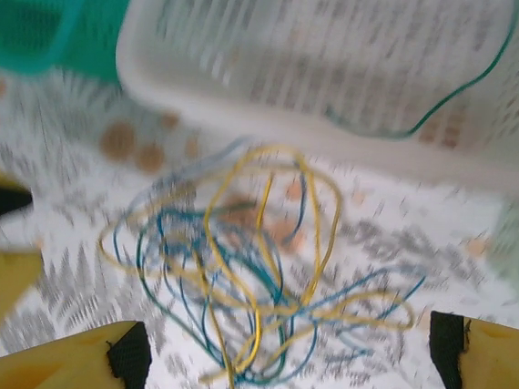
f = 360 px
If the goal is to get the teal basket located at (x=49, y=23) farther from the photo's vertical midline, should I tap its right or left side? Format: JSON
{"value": "right"}
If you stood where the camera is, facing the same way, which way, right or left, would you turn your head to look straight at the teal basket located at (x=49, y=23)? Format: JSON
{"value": "left"}
